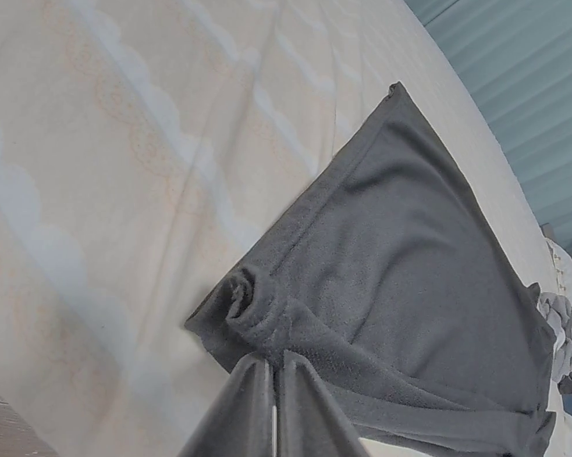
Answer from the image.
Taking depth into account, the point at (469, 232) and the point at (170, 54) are 36.2 centimetres apart.
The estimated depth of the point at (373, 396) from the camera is 15.6 centimetres.
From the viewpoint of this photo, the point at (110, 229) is 10.3 centimetres away.
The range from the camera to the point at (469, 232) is 33.9 centimetres.
